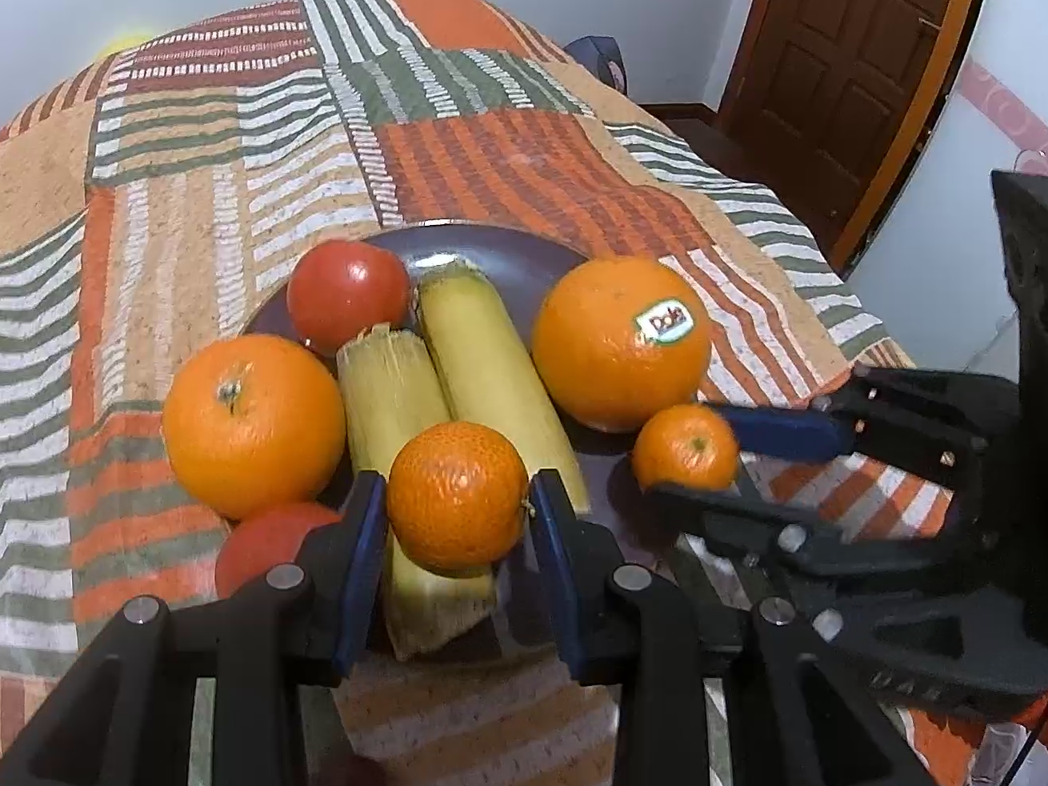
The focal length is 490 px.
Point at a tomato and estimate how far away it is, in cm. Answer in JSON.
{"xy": [346, 289], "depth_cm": 17.8}
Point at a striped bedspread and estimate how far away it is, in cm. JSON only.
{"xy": [120, 227], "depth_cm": 25.2}
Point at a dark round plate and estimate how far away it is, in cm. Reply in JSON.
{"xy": [524, 263], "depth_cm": 22.4}
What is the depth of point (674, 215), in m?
0.277
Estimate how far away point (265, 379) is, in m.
0.142
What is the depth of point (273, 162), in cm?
30.3
